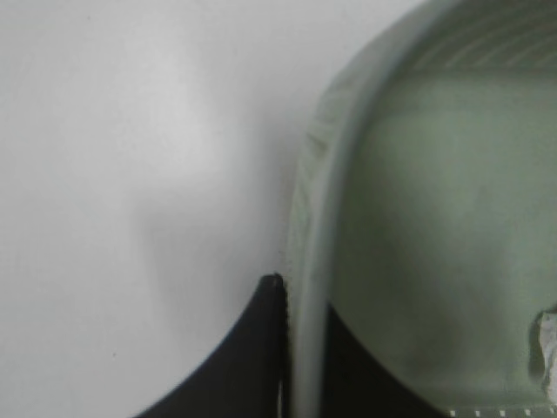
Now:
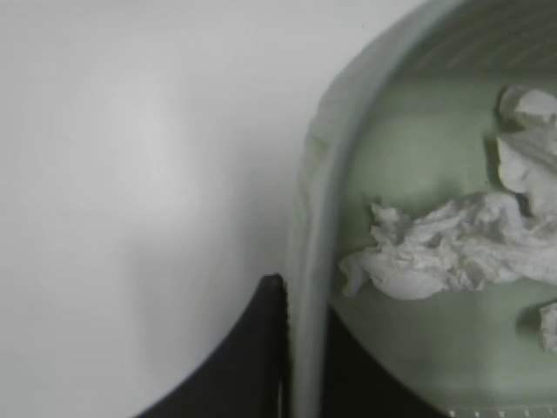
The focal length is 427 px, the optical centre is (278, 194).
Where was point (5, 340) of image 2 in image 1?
[18, 256]
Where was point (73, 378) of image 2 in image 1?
[94, 288]
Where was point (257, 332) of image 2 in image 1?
on the gripper
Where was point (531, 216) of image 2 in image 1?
out of view
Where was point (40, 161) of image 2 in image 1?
[20, 60]
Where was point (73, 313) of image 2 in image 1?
[83, 222]
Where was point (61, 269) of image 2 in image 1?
[62, 177]
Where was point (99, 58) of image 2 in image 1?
out of view
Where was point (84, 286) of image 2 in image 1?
[90, 193]
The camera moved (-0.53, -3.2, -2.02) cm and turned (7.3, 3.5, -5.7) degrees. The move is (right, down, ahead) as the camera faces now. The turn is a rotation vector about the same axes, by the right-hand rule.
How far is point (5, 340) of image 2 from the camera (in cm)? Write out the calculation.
In image 1: (18, 256)
Lens distortion: small
Without the rotation = (18, 256) rotated by (-7.3, -3.5, 5.7) degrees = (-34, 287)
Shift in y = 287 - 340 = -53 px
Pixels from centre = 287 - 194 = 93 px
Depth = (focal length * move down - pixels from centre * move ahead) / shift = (427 * (-3.2) - 93 * (-2.02)) / (-53) = (-1366.4 - (-187.86)) / (-53) = -1178.54 / (-53) = 22.2 cm
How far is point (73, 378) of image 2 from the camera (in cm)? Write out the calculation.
In image 1: (94, 288)
Lens distortion: small
Without the rotation = (94, 288) rotated by (-7.3, -3.5, 5.7) degrees = (43, 329)
Shift in y = 329 - 378 = -49 px
Pixels from centre = 329 - 194 = 135 px
Depth = (focal length * move down - pixels from centre * move ahead) / shift = (427 * (-3.2) - 135 * (-2.02)) / (-49) = (-1366.4 - (-272.7)) / (-49) = -1093.7 / (-49) = 22.3 cm
